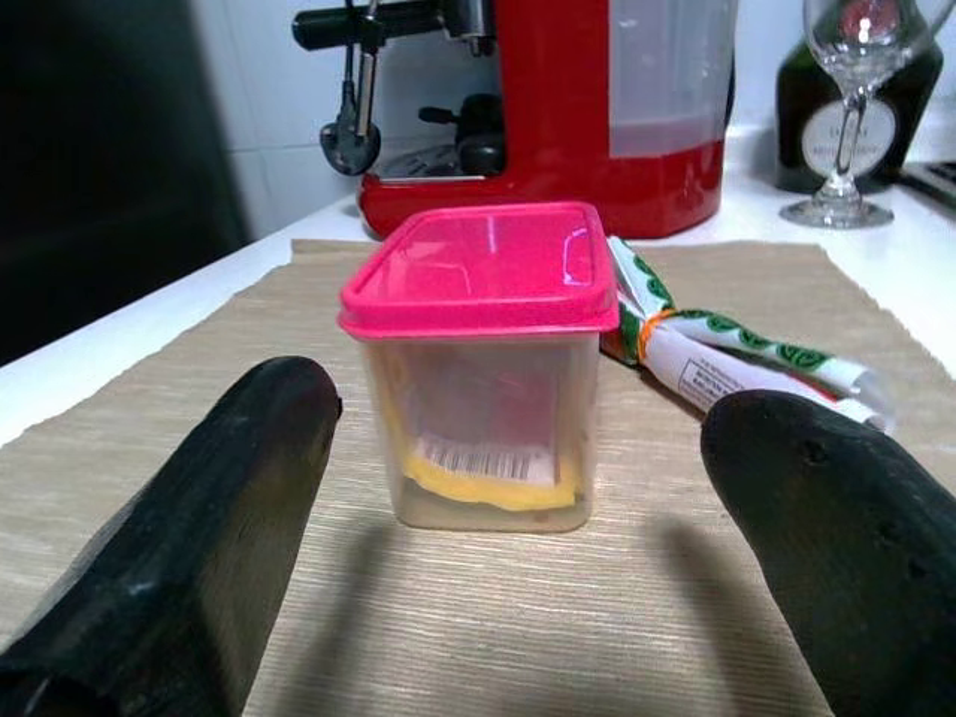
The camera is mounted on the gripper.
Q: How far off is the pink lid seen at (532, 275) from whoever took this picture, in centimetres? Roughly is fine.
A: Roughly 15 cm from the viewpoint.
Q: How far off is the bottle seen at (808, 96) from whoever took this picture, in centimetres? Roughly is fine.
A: Roughly 42 cm from the viewpoint.
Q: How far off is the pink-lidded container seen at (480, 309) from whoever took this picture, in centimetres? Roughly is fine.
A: Roughly 13 cm from the viewpoint.
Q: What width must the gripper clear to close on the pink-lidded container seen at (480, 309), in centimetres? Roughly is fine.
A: Looks like 5 cm.
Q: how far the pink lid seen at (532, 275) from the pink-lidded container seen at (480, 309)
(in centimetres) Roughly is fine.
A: Estimated: 2 cm.
